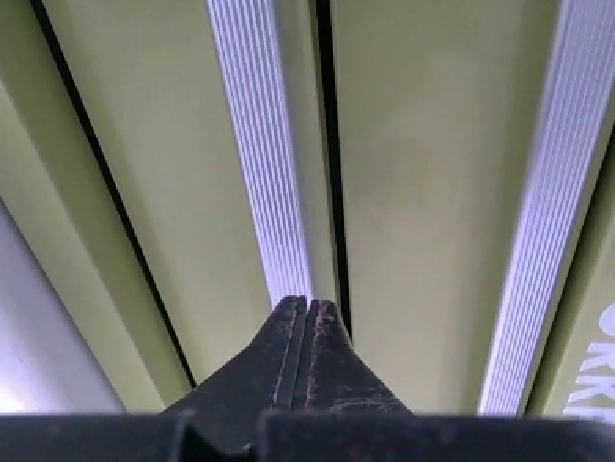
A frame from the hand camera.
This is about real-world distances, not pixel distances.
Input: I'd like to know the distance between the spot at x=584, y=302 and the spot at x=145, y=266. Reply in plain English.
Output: Measured point to point, the spot at x=584, y=302 and the spot at x=145, y=266 are 125 mm apart.
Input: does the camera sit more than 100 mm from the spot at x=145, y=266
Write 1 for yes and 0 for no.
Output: 1
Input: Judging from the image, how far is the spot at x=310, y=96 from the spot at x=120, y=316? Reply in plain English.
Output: The real-world distance between the spot at x=310, y=96 and the spot at x=120, y=316 is approximately 96 mm.
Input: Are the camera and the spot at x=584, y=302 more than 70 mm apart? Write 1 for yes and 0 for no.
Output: 1
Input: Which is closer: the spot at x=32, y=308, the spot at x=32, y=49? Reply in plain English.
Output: Between the spot at x=32, y=308 and the spot at x=32, y=49, the one closer to the camera is the spot at x=32, y=49.
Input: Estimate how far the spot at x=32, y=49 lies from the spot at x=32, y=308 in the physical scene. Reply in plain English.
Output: Measured point to point, the spot at x=32, y=308 and the spot at x=32, y=49 are 75 mm apart.
